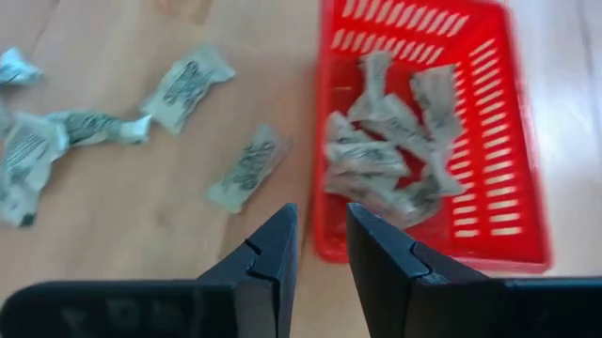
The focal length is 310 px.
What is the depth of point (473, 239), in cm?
17.1
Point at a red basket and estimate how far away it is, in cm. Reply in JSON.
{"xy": [485, 230], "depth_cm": 16.6}
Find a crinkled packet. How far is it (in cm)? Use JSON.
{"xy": [92, 127], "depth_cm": 15.9}
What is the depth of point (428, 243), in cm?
18.1
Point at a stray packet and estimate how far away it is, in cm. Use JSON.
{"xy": [201, 69], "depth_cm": 18.4}
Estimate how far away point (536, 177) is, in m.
0.15
